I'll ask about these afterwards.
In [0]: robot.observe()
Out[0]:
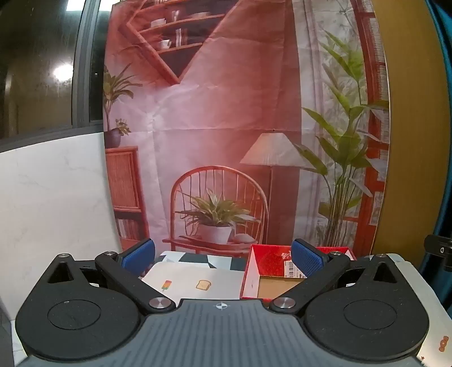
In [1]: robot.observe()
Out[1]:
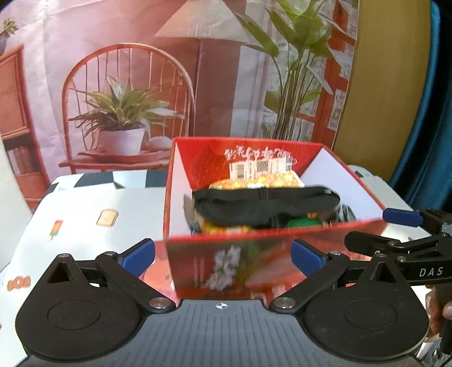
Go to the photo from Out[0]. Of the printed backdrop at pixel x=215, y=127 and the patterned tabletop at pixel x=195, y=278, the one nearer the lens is the patterned tabletop.
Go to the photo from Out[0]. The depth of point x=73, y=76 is 37.1 inches.
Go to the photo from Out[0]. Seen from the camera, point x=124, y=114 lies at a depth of 31.7 inches.
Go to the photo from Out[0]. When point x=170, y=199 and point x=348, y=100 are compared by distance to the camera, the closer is point x=348, y=100.
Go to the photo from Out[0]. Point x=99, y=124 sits 41.9 inches from the camera.
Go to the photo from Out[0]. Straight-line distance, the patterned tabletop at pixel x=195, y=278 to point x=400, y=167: 34.2 inches.
